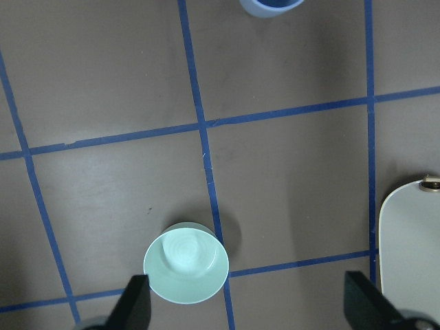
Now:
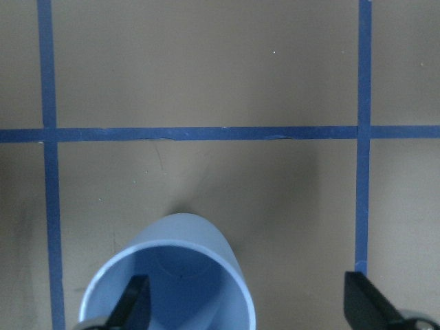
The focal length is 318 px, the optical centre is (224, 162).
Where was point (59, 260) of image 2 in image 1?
[185, 12]
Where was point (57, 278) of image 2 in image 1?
[186, 25]
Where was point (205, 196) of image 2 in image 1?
out of view
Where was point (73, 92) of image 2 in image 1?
out of view
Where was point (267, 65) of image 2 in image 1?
out of view
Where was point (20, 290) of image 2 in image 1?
[165, 35]
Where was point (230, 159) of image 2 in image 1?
out of view
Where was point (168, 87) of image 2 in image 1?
out of view
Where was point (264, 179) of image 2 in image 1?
out of view
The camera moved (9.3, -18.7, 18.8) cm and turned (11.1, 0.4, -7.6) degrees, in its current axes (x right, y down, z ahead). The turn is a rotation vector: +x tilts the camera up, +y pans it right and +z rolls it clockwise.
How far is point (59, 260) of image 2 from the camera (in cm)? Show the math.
Same point in image 1: (185, 12)
Lens distortion: small
Corrected for the turn = (185, 12) rotated by (-11.1, -0.4, 7.6) degrees = (200, 78)
Shift in y = 78 − 260 = -182 px
Pixels from centre = 78 − 162 = -84 px
Depth = (focal length × move down − pixels from centre × move ahead) ÷ shift = (318 × (-18.7) − (-84) × 18.8) ÷ (-182) = (-5946.6 − (-1579.2)) ÷ (-182) = -4367.4 ÷ (-182) = 24.0 cm
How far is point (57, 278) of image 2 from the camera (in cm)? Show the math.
Same point in image 1: (186, 25)
Lens distortion: small
Corrected for the turn = (186, 25) rotated by (-11.1, -0.4, 7.6) degrees = (200, 89)
Shift in y = 89 − 278 = -189 px
Pixels from centre = 89 − 162 = -73 px
Depth = (focal length × move down − pixels from centre × move ahead) ÷ shift = (318 × (-18.7) − (-73) × 18.8) ÷ (-189) = (-5946.6 − (-1372.4)) ÷ (-189) = -4574.2 ÷ (-189) = 24.2 cm
